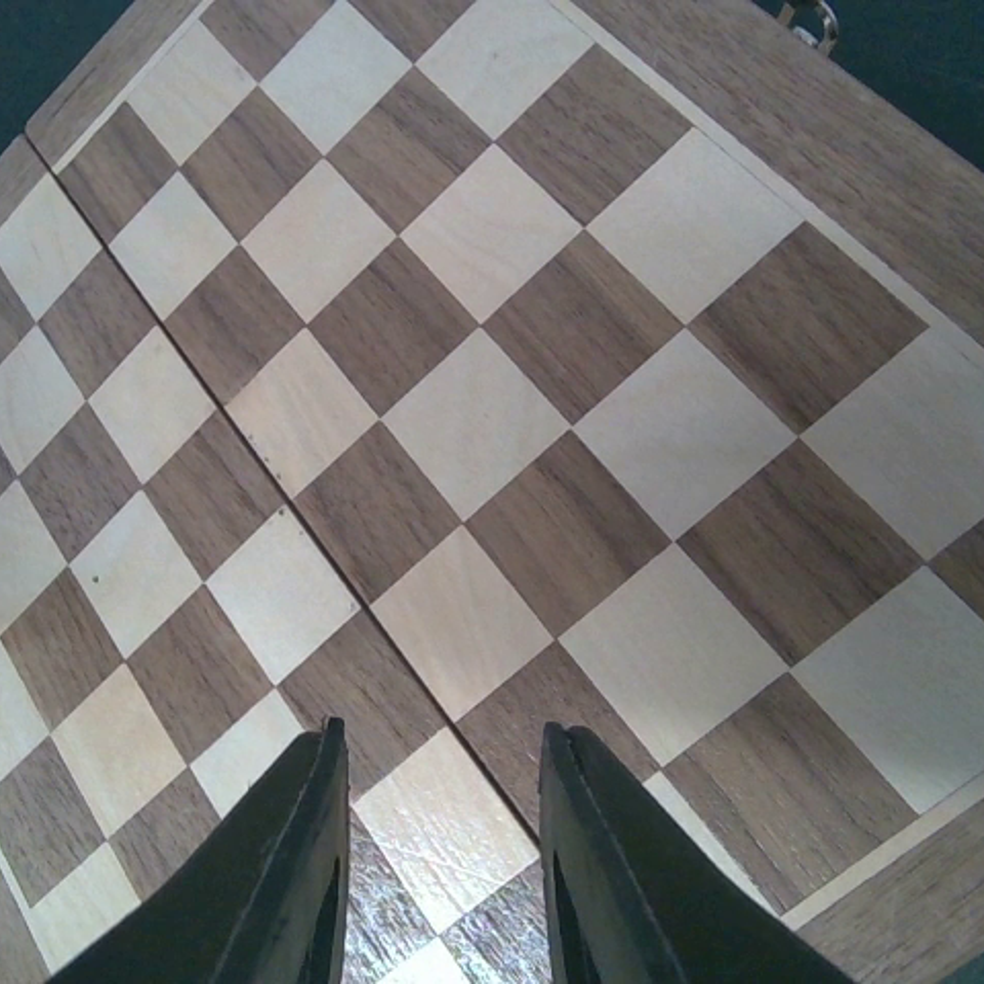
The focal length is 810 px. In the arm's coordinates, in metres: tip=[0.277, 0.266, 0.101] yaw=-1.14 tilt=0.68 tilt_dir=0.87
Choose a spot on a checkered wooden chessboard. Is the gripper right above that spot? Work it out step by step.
Checkered wooden chessboard: pixel (603, 452)
Spot straight below the gripper: (552, 714)
Gap right in the picture ≈ 0.011 m
Gap up in the picture ≈ 0.051 m
Picture right, in the arm's axes = (cos(yaw), sin(yaw)) = (cos(-1.14), sin(-1.14)) = (0.418, -0.909)
Picture up, in the arm's axes = (-sin(yaw), cos(yaw)) = (0.909, 0.418)
Move = gap right · picture right + gap up · picture up = 0.011 · (0.418, -0.909) + 0.051 · (0.909, 0.418) = (0.051, 0.011) m
New position = tip + move = (0.277, 0.266) + (0.051, 0.011) = (0.328, 0.277) m
Length of the move = √(0.051² + 0.011²) = 0.052 m
Lined up (within 0.02 m)? 0.052 ≥ 0.02, so no
